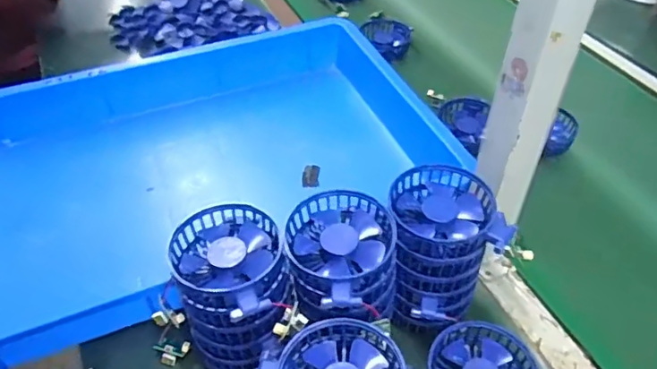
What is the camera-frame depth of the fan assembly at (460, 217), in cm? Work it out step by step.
Edges: (397, 227), (516, 227)
Physical span parallel to the image plane ≈ 10.3 cm
Span in pixels = 516 - 397 = 119 px
Focal length ≈ 530 px
Depth = focal length · physical span / span in pixels = 530 · 10.3 / 119 = 45.9 cm
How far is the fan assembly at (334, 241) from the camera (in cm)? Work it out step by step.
Edges: (340, 189), (340, 307)
Physical span parallel to the image plane ≈ 9.7 cm
Span in pixels = 307 - 189 = 118 px
Depth = focal length · physical span / span in pixels = 530 · 9.7 / 118 = 43.6 cm
